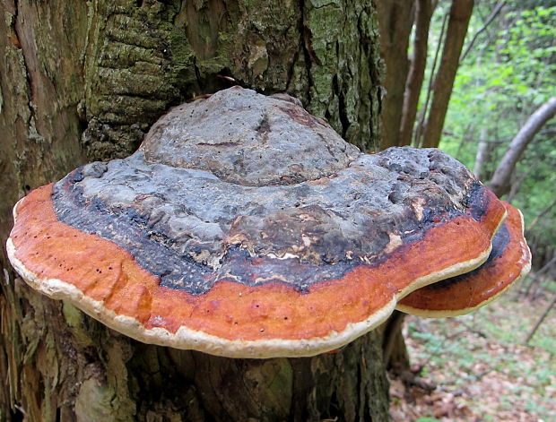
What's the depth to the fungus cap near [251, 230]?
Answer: About 24.1 cm
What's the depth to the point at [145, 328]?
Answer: About 22.2 cm
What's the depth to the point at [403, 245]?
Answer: About 25.0 cm
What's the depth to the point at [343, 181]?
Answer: About 28.8 cm
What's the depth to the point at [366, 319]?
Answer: About 22.1 cm
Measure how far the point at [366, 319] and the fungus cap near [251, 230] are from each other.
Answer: About 6.6 cm
